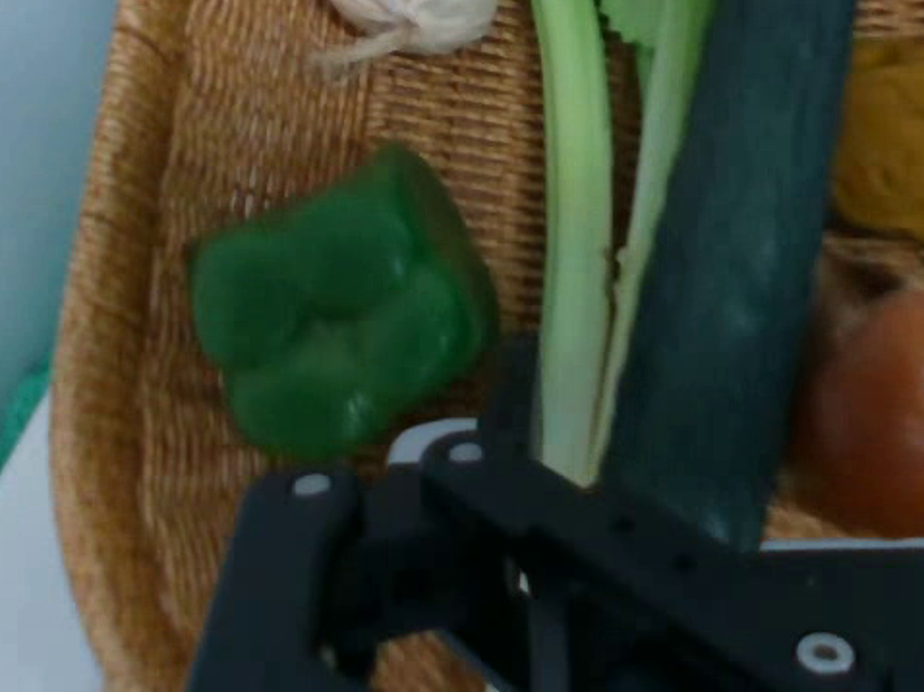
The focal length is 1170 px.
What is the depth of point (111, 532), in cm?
27.2
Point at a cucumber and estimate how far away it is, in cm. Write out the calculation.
Location: (760, 192)
Edge pixels: (689, 127), (829, 156)
Size in pixels = √((829 - 689)² + (156 - 127)²) = 143 px
Real size ≈ 3.2 cm
Depth = focal length · real size / size in pixels = 1170 · 3.2 / 143 = 26.2 cm
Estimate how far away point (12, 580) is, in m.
0.31
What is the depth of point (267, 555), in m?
0.11
